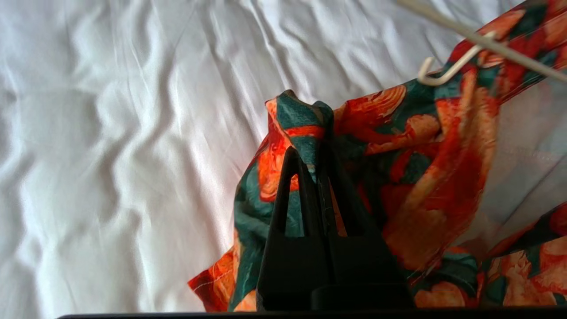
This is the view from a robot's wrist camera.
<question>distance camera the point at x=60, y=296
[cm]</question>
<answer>20.2 cm</answer>
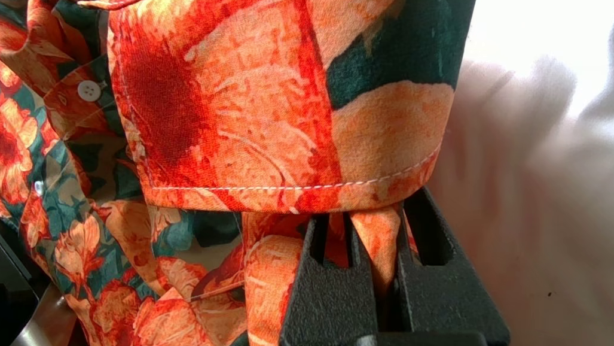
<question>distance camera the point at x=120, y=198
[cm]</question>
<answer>28.4 cm</answer>
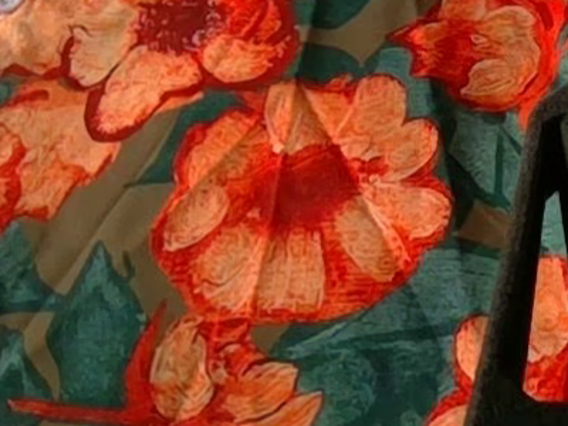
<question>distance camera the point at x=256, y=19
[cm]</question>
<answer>38.1 cm</answer>
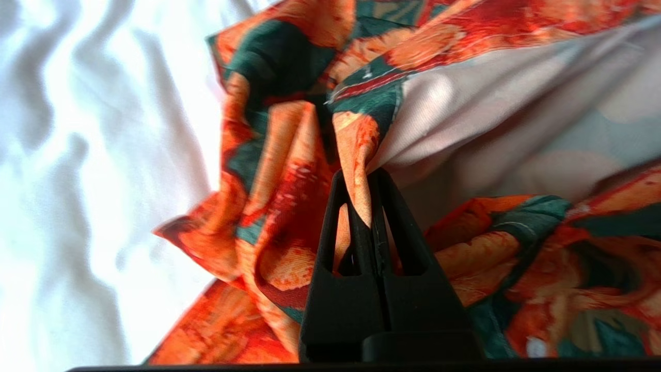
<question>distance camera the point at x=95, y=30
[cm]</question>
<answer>19.1 cm</answer>
